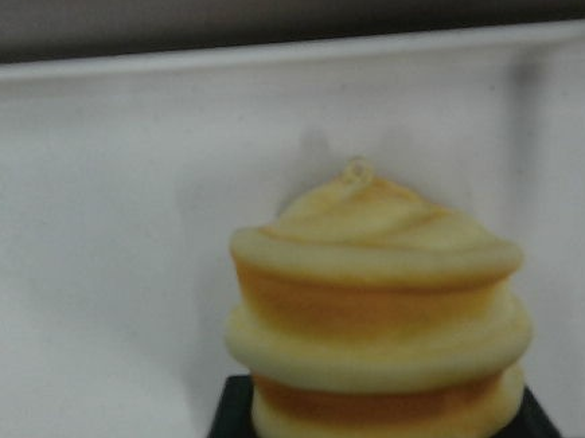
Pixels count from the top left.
- I'd like the distance from the camera to the spot at pixel (444, 427). [inches] Return JSON.
- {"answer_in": 4.6}
- please estimate depth for the spot at pixel (119, 153)
[inches] Return JSON.
- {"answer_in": 5.7}
- Depth estimate for the spot at pixel (387, 392), please. [inches] Return JSON.
- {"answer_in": 4.5}
- From this vantage point, how far off is the spot at pixel (8, 307) (inches)? Return JSON.
- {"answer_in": 6.4}
- How far from the camera would you say the spot at pixel (35, 125) is (inches)? Return JSON.
- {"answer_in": 5.6}
